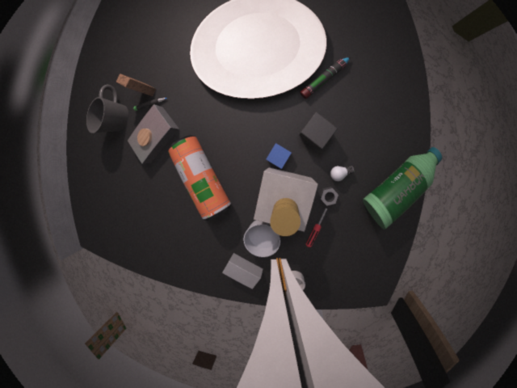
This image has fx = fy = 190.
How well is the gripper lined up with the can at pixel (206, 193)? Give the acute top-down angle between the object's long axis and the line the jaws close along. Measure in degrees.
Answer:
62
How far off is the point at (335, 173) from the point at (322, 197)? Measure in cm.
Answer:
4.4
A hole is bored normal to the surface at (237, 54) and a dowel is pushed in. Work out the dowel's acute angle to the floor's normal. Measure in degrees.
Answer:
0
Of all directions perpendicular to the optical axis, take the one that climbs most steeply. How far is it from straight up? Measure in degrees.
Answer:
75
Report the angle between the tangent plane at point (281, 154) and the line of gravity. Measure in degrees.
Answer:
90
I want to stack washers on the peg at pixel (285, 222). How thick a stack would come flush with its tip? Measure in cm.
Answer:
4.5
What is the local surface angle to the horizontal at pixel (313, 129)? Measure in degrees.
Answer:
0
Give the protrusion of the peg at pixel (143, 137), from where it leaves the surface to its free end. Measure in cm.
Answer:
0.7
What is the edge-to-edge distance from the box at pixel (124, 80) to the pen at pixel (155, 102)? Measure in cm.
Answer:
1.1
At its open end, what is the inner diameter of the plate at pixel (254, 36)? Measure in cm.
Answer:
23.5
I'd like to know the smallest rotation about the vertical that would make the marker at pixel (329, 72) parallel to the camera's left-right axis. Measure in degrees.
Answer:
43
